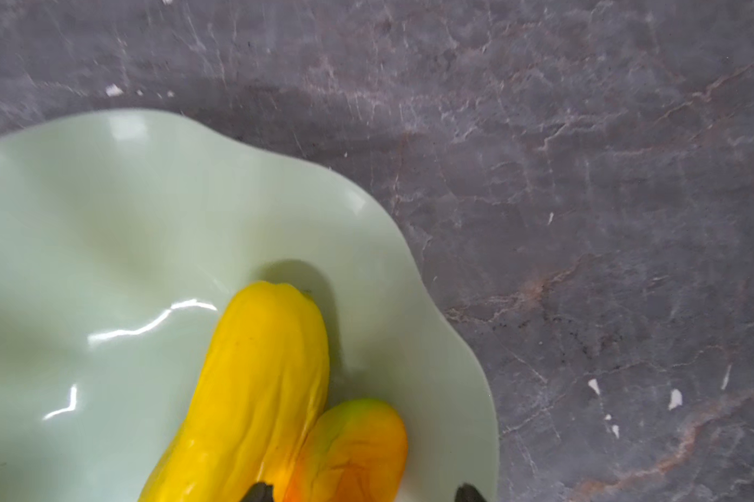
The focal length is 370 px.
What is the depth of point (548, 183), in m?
0.19
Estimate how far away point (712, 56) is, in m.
0.21
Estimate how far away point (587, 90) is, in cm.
19.8
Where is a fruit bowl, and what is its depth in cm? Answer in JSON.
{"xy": [64, 249], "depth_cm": 12.8}
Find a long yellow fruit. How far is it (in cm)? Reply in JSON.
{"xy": [259, 397], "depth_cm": 11.7}
